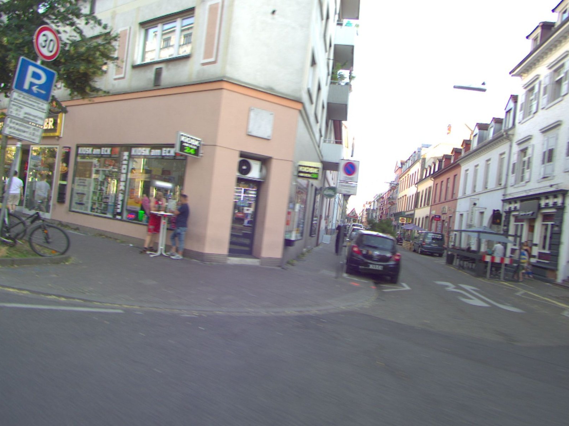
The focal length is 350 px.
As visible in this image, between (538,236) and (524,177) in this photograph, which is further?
(524,177)

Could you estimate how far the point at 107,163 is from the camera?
11802 millimetres

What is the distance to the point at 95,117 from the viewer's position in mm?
12260

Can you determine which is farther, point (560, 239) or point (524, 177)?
point (524, 177)

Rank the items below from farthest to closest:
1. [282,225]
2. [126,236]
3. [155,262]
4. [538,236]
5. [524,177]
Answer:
1. [524,177]
2. [538,236]
3. [126,236]
4. [282,225]
5. [155,262]

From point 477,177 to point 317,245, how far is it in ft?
55.2

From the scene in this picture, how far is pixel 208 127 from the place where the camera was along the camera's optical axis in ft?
30.2

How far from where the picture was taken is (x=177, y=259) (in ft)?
29.3

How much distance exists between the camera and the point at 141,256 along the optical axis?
8787 millimetres

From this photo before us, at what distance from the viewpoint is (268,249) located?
31.8ft

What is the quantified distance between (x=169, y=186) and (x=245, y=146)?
795 centimetres

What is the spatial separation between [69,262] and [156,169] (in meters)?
8.93

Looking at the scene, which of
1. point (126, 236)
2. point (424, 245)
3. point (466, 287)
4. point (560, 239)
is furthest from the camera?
point (424, 245)

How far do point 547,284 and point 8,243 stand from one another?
64.6 ft

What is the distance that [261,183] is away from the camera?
1026 cm

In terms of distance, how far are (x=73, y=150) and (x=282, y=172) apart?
8.18 m

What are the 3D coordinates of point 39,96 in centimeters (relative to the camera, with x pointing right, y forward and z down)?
(-461, 691, -211)

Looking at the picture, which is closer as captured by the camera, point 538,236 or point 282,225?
point 282,225

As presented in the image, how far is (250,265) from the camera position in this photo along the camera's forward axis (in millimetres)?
9484

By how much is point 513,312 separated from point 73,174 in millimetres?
14279

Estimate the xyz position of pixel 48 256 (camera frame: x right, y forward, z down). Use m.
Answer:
(-4.77, 7.31, 0.85)

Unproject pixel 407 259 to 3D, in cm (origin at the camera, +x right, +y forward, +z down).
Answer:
(733, 2045, 268)

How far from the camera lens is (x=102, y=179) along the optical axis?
12.1 meters
